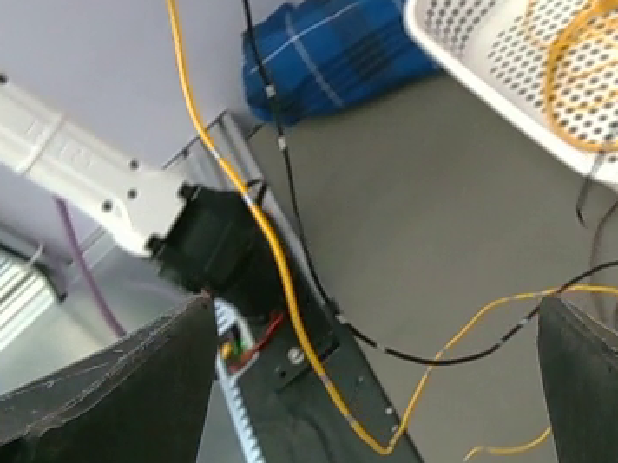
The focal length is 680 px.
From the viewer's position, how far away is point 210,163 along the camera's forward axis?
32.69 inches

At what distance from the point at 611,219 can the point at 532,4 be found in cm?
25.7

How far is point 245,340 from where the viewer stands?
63.5 centimetres

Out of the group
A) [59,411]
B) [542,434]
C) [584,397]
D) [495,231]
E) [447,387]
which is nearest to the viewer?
[59,411]

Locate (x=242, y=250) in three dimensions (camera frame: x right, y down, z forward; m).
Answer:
(-0.052, 0.015, 0.562)

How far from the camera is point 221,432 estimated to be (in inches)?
23.79

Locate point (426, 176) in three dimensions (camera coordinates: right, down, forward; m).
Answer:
(0.106, -0.050, 0.605)

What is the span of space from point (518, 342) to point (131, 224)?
0.292m

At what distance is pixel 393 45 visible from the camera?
2.134ft

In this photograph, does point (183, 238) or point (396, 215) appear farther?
point (396, 215)

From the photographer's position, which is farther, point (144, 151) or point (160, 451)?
point (144, 151)

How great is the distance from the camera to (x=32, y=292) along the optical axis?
36.73 inches

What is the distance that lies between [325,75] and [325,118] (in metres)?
0.068

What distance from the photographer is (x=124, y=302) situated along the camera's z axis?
0.798 meters

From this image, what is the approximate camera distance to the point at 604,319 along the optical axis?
0.437 meters

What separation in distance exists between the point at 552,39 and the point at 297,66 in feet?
0.827

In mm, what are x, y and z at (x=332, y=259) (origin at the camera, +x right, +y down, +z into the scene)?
(23, 25, 627)

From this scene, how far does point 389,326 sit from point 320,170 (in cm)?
21.3

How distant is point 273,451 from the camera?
556 millimetres

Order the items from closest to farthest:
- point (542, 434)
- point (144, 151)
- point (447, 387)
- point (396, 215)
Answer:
point (542, 434), point (447, 387), point (396, 215), point (144, 151)

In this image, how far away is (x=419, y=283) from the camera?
55.1 centimetres

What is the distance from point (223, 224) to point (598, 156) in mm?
294

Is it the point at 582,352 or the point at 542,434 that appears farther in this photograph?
the point at 542,434
